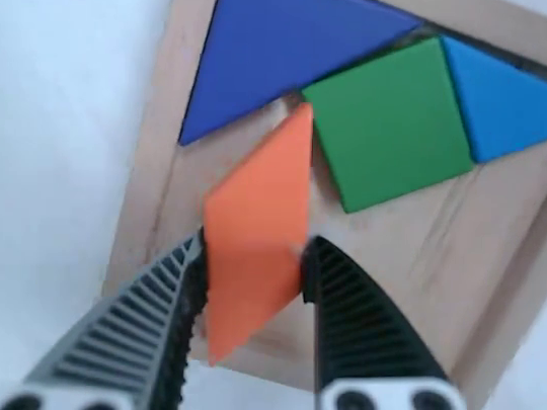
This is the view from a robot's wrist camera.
- If a scanner bar swept this photo starting at its right side, which would it pass over later, the dark blue triangle near 285,27 or the green square?
- the dark blue triangle
- Compared with the green square, which side edge of the frame is the smaller blue triangle near 513,110 closer to, right or left?
- right
- Which direction should a lid resting on the smaller blue triangle near 513,110 be shifted in the image to cover the dark blue triangle near 285,27 instead, right or left?
- left
- If y grows downward from the top of the photo, does the dark blue triangle near 285,27 have a bigger y than the green square?
- no
- Which of the dark blue triangle near 285,27 or the green square would a wiper moving downward from the image's top border reach sooner?
- the dark blue triangle
